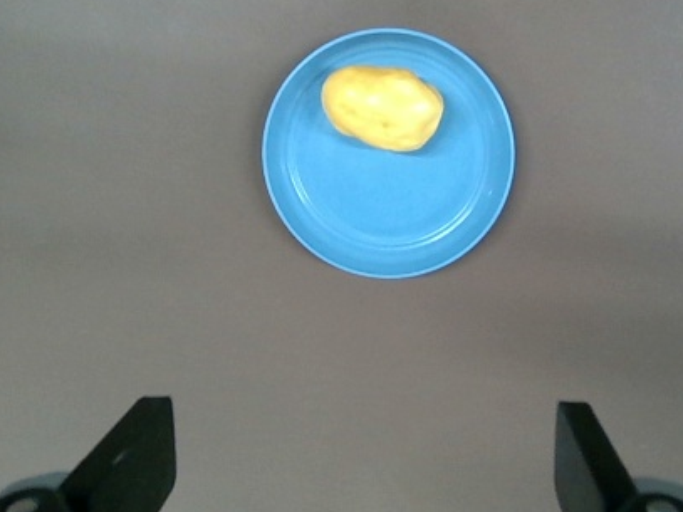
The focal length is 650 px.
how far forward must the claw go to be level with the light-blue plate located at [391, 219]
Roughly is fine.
Approximately 37 centimeters
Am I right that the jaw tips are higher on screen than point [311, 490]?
Yes
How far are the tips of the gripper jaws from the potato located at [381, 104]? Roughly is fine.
Approximately 33 centimeters
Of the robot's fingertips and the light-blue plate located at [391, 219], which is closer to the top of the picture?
The light-blue plate located at [391, 219]
